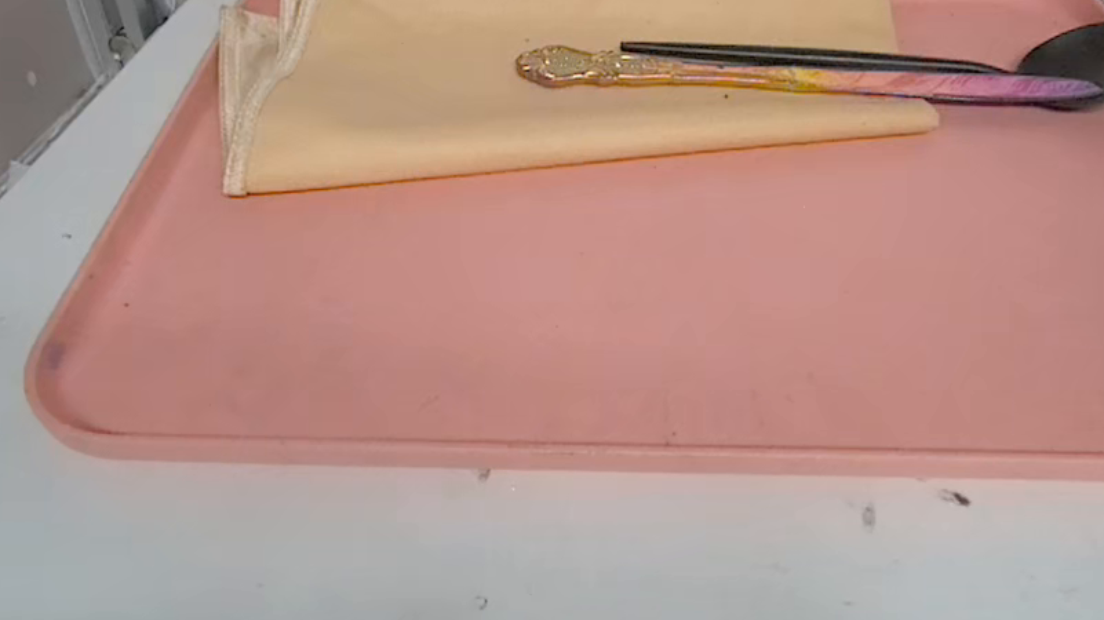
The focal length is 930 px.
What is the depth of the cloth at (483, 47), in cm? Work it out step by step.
Real size ≈ 27.5 cm
Edges: (219, 72), (888, 9)
Size in pixels = √((888 − 219)² + (72 − 9)²) = 672 px
Distance = focal length × real size / size in pixels = 930 × 27.5 / 672 = 38.1 cm
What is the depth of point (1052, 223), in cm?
31.0
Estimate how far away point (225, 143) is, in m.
0.34
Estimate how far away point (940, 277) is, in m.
0.29
